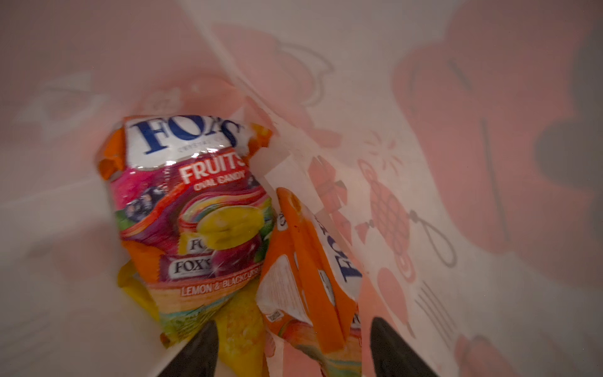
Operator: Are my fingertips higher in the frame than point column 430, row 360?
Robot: Yes
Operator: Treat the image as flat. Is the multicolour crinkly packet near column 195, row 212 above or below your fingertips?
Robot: Above
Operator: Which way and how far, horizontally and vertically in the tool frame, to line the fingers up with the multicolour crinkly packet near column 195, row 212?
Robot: Left by 6.2 centimetres / up by 2.2 centimetres
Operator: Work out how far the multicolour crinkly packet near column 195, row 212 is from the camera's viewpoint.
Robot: Roughly 13.8 centimetres
